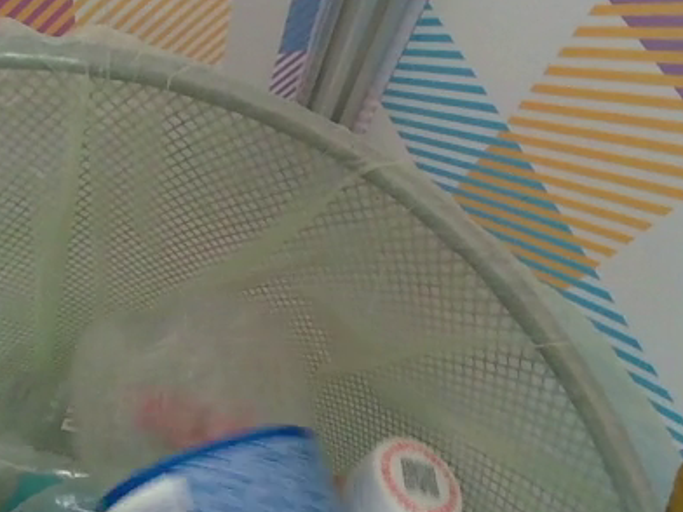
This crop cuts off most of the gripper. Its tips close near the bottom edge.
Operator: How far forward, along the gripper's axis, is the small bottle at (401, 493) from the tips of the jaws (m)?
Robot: It's 0.070 meters.
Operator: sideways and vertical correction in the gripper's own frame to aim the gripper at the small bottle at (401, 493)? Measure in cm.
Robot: It's 2.1 centimeters right and 7.0 centimeters down.
